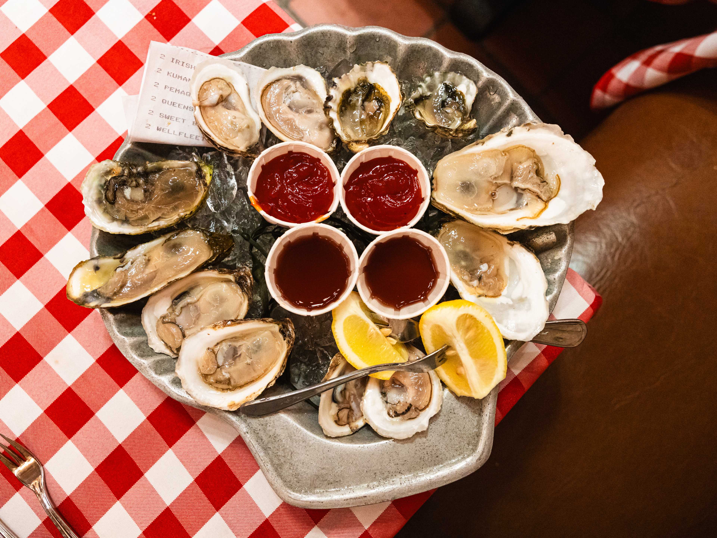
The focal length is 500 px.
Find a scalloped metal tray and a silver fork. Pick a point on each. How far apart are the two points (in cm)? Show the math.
Scalloped metal tray: pixel (299, 426), depth ≈ 33.0 cm
Silver fork: pixel (340, 380), depth ≈ 32.0 cm
Difference across the image ≈ 4.3 cm
Depth difference = 33.0 − 32.0 = 1.0 cm
Straight-line distance = √(difference across the image² + depth difference²) = √(4.3² + 1.0²) = 4.4 cm
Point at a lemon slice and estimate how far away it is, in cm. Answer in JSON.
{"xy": [465, 346], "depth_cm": 31.4}
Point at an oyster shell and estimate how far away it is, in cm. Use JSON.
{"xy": [518, 179], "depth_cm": 34.7}
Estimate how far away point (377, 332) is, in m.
0.334
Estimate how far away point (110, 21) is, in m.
0.384
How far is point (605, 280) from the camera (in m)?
0.453
